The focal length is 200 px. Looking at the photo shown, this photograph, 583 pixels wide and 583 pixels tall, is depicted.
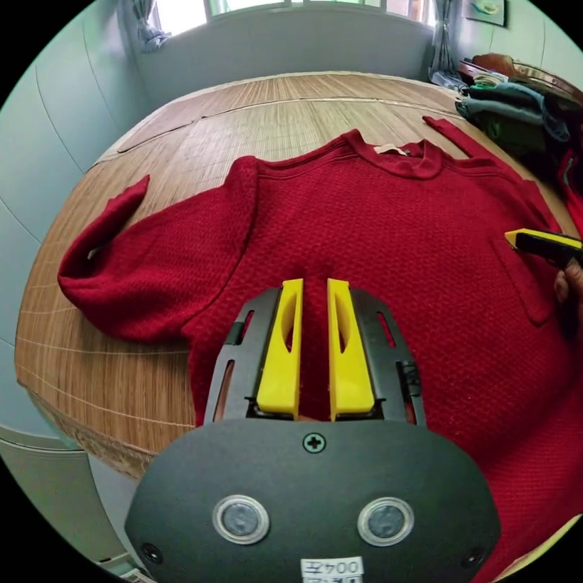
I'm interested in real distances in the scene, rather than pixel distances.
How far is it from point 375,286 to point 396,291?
0.020 metres

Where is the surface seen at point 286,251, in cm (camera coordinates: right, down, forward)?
(-0.5, -3.8, 19.3)

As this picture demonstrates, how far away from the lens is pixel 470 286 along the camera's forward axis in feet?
0.516

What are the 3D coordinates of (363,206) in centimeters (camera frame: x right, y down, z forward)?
(8.2, -9.9, 20.9)

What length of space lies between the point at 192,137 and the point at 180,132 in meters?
0.117

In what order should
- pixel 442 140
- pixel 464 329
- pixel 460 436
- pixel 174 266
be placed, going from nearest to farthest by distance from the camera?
pixel 460 436 → pixel 464 329 → pixel 174 266 → pixel 442 140

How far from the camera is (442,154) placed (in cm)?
24.7

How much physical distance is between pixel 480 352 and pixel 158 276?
13.33 inches

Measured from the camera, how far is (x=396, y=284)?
16.6 centimetres

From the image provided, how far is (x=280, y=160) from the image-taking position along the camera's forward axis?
0.283 m

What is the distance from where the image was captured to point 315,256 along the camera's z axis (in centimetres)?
18.4

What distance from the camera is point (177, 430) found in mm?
143

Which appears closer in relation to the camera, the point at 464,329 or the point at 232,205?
the point at 464,329

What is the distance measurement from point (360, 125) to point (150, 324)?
508mm

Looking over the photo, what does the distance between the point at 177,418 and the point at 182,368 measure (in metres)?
0.047

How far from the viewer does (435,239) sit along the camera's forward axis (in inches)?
7.24

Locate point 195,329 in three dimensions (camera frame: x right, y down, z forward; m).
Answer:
(-0.080, 0.031, 0.156)

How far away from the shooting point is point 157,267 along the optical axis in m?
0.207

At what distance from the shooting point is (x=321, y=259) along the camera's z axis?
182mm

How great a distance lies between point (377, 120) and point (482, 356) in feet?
1.691

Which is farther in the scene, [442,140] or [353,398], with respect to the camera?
[442,140]

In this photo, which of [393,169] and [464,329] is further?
[393,169]

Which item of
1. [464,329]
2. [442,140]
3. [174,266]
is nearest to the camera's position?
[464,329]
